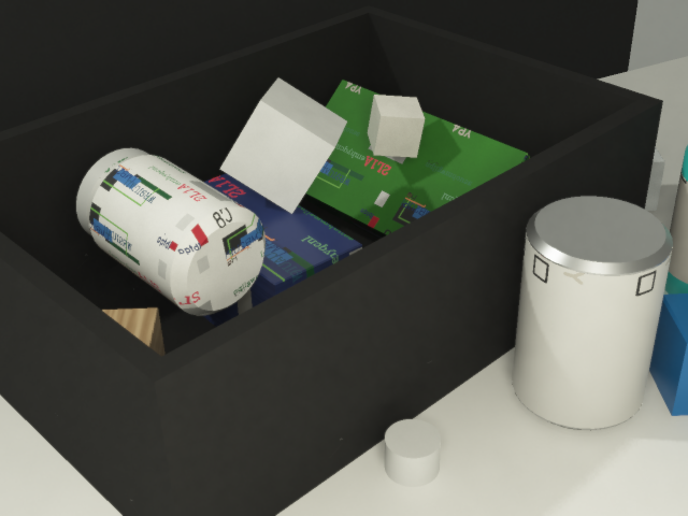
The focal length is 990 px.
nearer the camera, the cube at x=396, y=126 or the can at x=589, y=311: The can.
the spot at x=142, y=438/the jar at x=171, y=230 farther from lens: The jar at x=171, y=230.
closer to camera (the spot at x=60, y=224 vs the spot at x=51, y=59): The spot at x=60, y=224.
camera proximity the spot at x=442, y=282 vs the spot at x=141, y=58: The spot at x=442, y=282.
